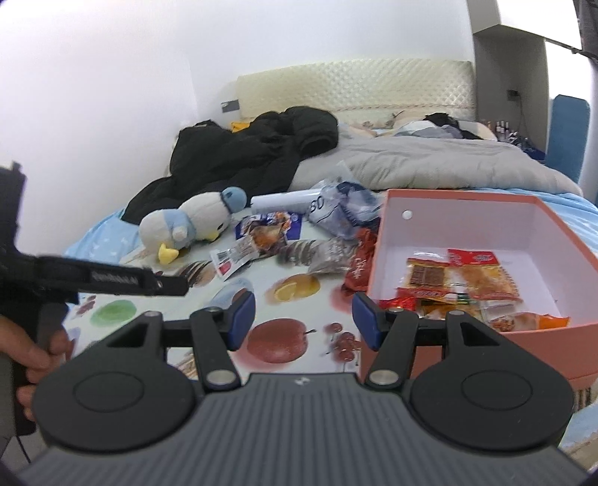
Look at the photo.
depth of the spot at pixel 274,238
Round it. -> 21 in
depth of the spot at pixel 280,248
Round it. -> 22 in
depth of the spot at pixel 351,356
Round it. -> 12 in
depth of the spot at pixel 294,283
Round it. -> 18 in
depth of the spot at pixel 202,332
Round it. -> 3 in
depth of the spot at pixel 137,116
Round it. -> 58 in
